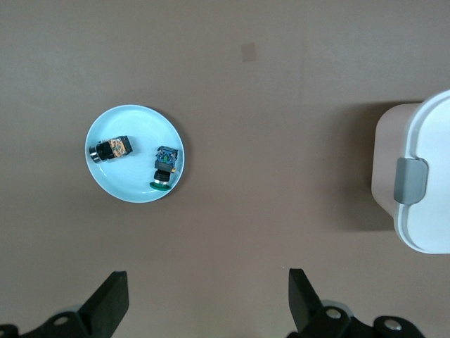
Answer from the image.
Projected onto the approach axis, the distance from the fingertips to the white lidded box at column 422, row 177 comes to 20.5 centimeters.
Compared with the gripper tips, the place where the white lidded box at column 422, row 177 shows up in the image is higher.
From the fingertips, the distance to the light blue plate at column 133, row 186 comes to 41.0 centimeters.
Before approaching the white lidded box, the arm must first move 27.4 centimeters to the right and 3.8 centimeters up.
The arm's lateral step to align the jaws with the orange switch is 19.8 centimeters to the left.
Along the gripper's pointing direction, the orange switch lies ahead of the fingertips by 33.3 centimeters.
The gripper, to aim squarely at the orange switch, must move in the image up.
